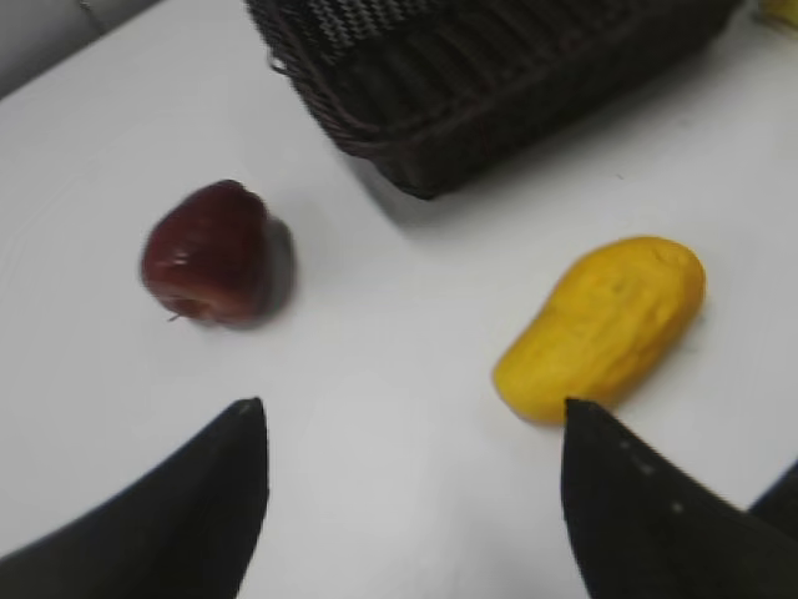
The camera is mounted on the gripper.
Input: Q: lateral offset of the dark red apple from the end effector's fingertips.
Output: left by 103mm
